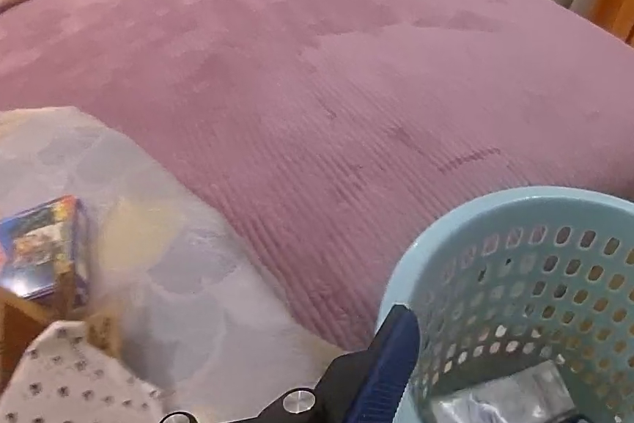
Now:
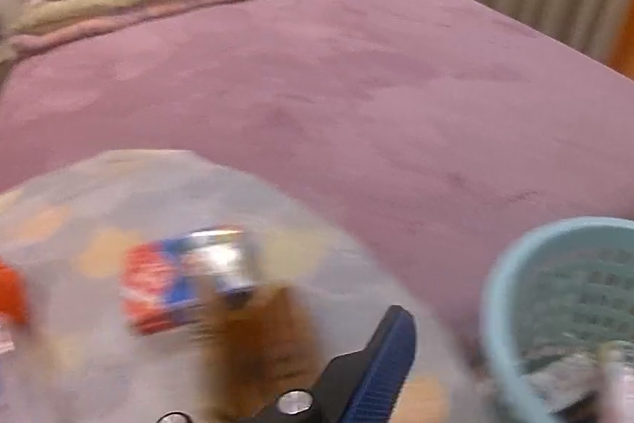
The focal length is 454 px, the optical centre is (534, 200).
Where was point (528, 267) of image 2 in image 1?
[452, 253]
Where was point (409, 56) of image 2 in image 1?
[368, 2]
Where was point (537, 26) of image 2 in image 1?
out of view
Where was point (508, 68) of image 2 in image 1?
[477, 17]
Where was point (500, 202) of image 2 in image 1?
[450, 163]
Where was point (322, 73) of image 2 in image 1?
[270, 20]
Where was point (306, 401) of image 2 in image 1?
on the gripper
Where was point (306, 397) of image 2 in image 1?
on the gripper
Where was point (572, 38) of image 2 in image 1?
out of view
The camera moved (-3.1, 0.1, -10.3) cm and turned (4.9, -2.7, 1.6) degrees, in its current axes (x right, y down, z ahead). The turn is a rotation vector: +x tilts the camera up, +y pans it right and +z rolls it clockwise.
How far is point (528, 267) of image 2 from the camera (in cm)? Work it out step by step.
Same point in image 1: (452, 253)
Lens distortion: small
Corrected for the turn = (452, 253) rotated by (-4.9, 2.7, -1.6) degrees = (475, 294)
Disparity in x = 475 − 528 = -53 px
Pixels from centre = 475 − 534 = -59 px
Depth = (focal length × move right − pixels from centre × move ahead) ÷ disparity = (454 × (-3.1) − (-59) × (-10.3)) ÷ (-53) = (-1407.4 − 607.7) ÷ (-53) = -2015.1 ÷ (-53) = 38.0 cm
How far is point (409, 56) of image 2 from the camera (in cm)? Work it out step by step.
Same point in image 1: (368, 2)
Lens distortion: too large to triangulate
Estimated depth ≈ 104.6 cm
